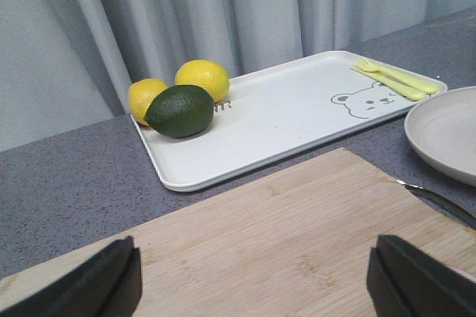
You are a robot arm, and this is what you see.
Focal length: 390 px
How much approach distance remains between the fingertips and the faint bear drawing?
0.402 m
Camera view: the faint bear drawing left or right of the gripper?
Right
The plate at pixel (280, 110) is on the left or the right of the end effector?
Right
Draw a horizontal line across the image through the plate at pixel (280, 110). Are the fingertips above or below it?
Below
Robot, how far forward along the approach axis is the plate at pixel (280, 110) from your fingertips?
0.419 m
